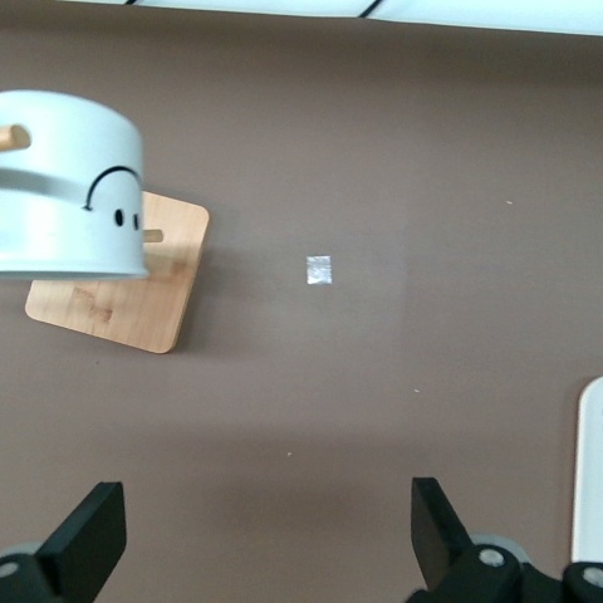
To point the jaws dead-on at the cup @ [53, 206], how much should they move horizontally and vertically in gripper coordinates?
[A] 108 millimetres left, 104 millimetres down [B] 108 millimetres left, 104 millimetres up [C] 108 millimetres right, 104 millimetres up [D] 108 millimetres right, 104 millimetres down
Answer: B
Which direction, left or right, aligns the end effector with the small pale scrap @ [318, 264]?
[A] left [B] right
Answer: B
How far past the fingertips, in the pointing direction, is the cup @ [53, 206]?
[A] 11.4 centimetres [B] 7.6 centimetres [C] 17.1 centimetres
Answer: B
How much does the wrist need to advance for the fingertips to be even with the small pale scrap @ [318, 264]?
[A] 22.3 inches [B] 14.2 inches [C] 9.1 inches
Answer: B
